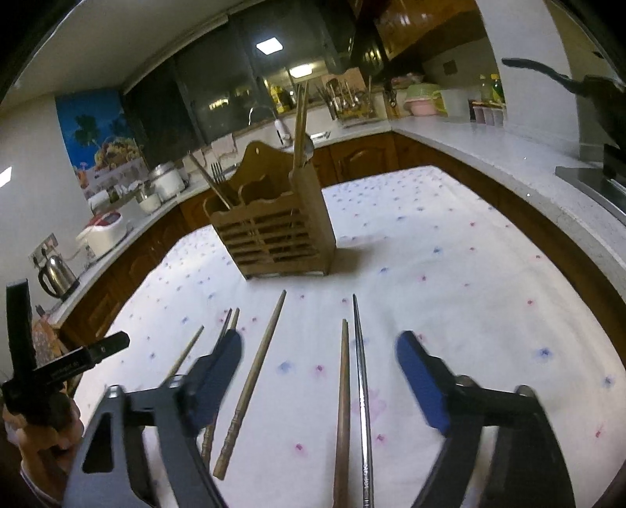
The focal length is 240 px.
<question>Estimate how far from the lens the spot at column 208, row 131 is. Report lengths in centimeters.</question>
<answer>around 170.8 cm</answer>
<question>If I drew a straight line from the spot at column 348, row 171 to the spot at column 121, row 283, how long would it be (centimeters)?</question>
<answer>around 132.0 cm</answer>
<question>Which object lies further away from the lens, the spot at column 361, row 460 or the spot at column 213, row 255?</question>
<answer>the spot at column 213, row 255</answer>
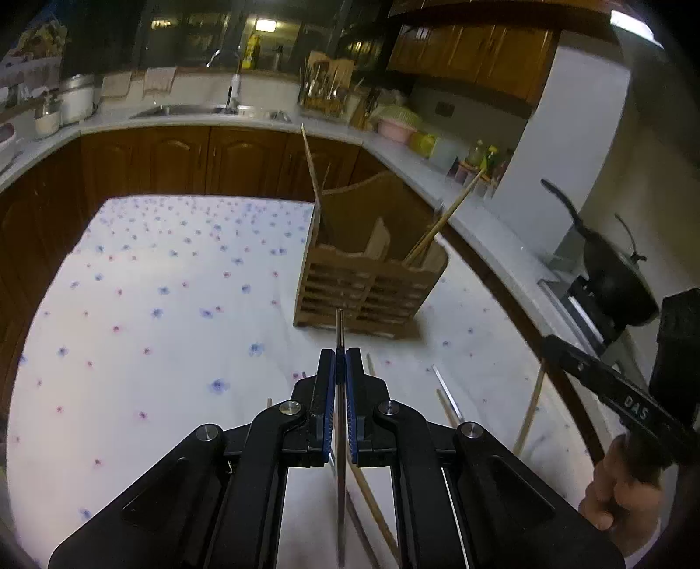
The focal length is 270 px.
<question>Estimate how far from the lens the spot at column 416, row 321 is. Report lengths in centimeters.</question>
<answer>around 38.1 cm</answer>
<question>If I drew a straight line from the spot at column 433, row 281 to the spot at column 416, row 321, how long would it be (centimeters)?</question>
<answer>around 11.6 cm</answer>
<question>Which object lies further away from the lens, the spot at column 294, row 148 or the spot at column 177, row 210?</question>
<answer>the spot at column 294, row 148</answer>
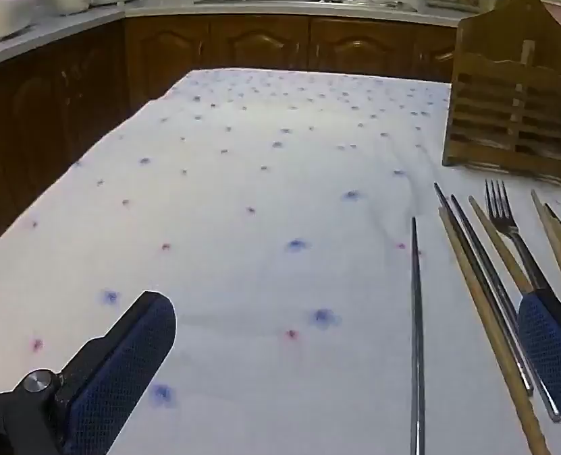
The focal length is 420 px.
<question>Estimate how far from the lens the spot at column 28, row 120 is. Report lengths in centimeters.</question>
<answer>around 96.9 cm</answer>
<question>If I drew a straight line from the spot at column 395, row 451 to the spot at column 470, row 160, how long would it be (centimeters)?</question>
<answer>around 30.5 cm</answer>
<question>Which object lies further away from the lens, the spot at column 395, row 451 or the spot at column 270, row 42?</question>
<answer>the spot at column 270, row 42</answer>
